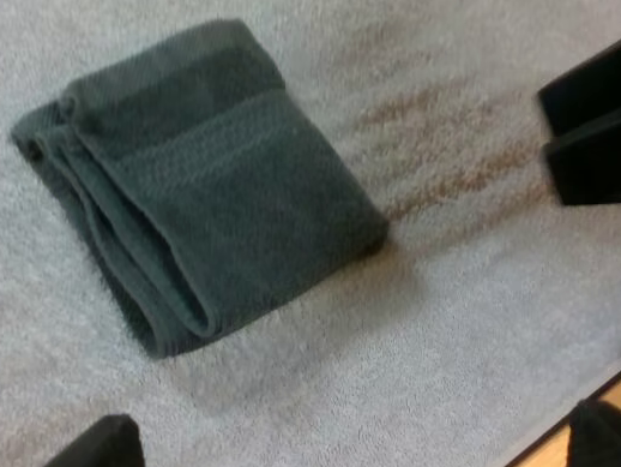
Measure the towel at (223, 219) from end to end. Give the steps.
Real size ≈ 15.6 cm
Edges: (124, 61), (278, 305)
Size in the image = √((278 − 124)² + (305 − 61)²) = 289 px
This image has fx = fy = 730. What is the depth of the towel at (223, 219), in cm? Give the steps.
Depth = focal length × real size ÷ size in the image = 730 × 15.6 ÷ 289 = 39.4 cm
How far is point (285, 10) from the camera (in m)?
0.46
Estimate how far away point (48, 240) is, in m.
0.37
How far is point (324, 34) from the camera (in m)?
0.47
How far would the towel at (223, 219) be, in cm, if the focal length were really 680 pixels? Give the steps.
Depth = focal length × real size ÷ size in the image = 680 × 15.6 ÷ 289 = 36.7 cm
